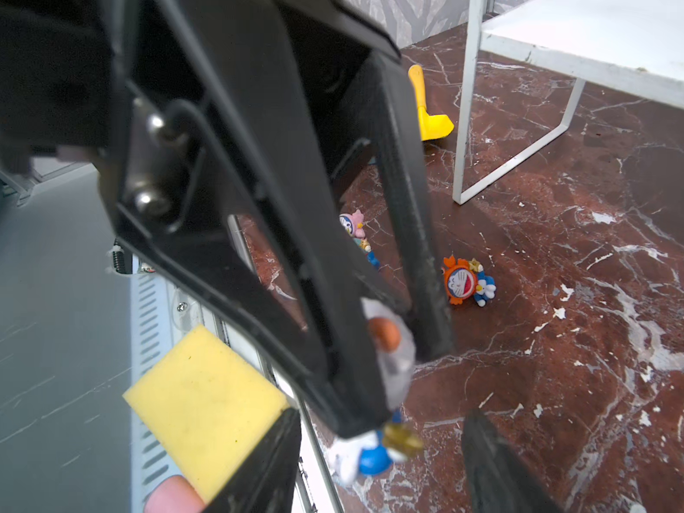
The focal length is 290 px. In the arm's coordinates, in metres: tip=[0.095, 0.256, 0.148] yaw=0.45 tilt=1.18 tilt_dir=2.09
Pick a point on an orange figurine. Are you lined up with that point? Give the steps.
Orange figurine: at (464, 281)
Spot straight below the gripper: (407, 474)
Gap right in the picture ≈ 0.060 m
Gap up in the picture ≈ 0.126 m
Picture right, in the arm's axes = (cos(yaw), sin(yaw)) = (cos(0.45), sin(0.45)) = (0.900, 0.435)
Picture up, in the arm's axes = (-sin(yaw), cos(yaw)) = (-0.435, 0.900)
Move = gap right × picture right + gap up × picture up = 0.060 × (0.900, 0.435) + 0.126 × (-0.435, 0.900) = (-0.001, 0.140) m
Target = tip + move = (0.095, 0.256) + (-0.001, 0.140) = (0.094, 0.396) m
Length of the move = √((-0.001)² + 0.140²) = 0.140 m
Lined up (within 0.02 m)? 0.140 ≥ 0.02, so no
